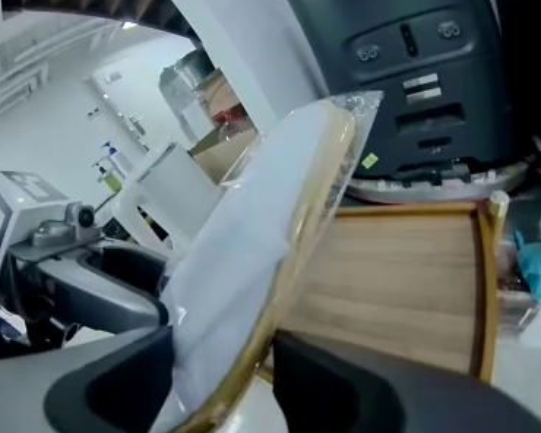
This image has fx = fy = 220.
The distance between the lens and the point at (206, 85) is 1.217m.
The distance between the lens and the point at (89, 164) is 2.332m.
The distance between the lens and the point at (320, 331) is 0.266m.
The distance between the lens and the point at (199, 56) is 1.567m.
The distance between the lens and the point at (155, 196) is 0.335m.
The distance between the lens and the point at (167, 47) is 3.070m.
